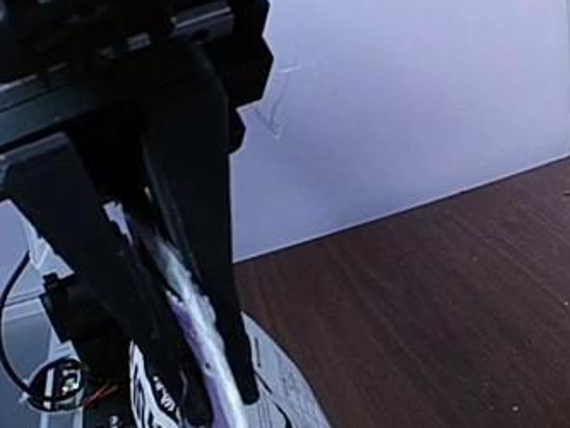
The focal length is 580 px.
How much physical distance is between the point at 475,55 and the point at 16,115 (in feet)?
2.476

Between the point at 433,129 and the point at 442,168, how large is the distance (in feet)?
0.205

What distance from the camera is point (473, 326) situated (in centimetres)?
55.1

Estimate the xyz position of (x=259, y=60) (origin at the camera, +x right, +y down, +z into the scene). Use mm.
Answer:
(-7, -44, 163)

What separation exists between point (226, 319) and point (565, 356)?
45.6 centimetres

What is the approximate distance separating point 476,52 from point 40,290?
0.682m

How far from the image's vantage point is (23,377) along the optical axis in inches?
23.14

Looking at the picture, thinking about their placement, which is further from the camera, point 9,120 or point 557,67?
point 557,67

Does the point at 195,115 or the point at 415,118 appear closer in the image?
the point at 195,115

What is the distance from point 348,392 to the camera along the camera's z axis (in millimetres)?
506

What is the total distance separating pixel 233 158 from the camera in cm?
72.7

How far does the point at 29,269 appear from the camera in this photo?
0.715 metres

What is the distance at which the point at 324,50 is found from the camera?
0.708 m

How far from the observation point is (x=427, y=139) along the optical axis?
794 mm

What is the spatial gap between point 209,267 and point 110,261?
2.3 centimetres

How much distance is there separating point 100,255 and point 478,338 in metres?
0.482

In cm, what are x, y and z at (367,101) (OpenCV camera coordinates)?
(10.9, -14.6, 75.0)

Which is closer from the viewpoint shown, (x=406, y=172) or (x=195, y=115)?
(x=195, y=115)

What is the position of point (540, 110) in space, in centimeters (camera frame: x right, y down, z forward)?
(39.7, -15.7, 83.3)

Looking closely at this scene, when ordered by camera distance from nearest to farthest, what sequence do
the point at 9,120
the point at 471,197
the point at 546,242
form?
the point at 9,120 < the point at 546,242 < the point at 471,197

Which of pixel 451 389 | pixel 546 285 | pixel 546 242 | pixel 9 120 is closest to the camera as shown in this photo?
pixel 9 120

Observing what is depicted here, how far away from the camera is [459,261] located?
648 millimetres

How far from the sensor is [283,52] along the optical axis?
694mm
